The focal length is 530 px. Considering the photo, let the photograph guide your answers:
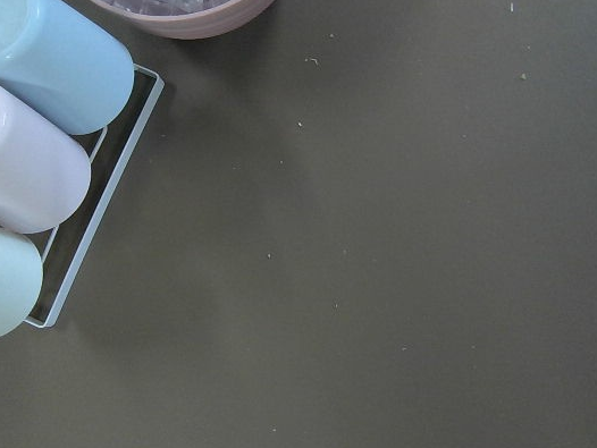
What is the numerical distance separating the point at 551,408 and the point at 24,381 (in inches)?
15.91

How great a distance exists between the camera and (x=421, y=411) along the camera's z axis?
0.395 meters

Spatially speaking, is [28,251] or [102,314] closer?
[28,251]

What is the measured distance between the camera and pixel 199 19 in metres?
0.352

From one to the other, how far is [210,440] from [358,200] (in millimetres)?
218

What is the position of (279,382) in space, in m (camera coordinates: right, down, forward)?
(-0.014, 0.122, 0.403)

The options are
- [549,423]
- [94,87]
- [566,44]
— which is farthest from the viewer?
[566,44]

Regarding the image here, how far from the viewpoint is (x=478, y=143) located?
419mm

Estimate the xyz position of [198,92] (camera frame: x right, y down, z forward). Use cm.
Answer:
(-8.3, -10.9, 43.6)

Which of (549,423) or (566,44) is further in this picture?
(566,44)

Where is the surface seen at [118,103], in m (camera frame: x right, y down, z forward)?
(-0.119, -0.079, 0.344)

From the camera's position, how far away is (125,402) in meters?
0.407

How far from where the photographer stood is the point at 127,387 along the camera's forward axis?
16.08 inches

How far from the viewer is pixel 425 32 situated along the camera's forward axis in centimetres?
43.2

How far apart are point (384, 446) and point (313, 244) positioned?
0.523ft

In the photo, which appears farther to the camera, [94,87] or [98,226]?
[98,226]

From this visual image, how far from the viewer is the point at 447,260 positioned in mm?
409

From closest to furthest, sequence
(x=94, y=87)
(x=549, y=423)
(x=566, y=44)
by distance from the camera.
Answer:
1. (x=94, y=87)
2. (x=549, y=423)
3. (x=566, y=44)

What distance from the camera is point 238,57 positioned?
0.438 meters

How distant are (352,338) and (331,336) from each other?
0.051 feet

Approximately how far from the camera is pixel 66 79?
30.6 centimetres

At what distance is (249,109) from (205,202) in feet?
0.276

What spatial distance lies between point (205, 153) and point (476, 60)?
229mm
